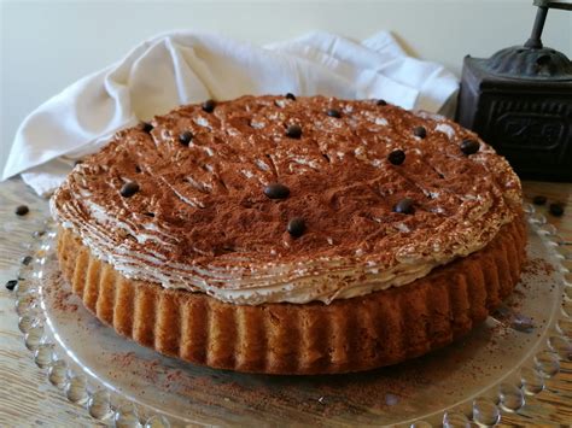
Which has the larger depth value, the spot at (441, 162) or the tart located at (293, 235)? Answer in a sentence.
It would be the spot at (441, 162).
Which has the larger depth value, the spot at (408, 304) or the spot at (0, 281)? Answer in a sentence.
It would be the spot at (0, 281).
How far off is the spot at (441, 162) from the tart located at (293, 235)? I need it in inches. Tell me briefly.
Estimated: 5.5 inches.
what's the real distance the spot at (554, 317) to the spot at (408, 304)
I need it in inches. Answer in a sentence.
The distance is about 4.5 inches.
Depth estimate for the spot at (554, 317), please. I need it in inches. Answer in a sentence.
It's 22.2 inches away.
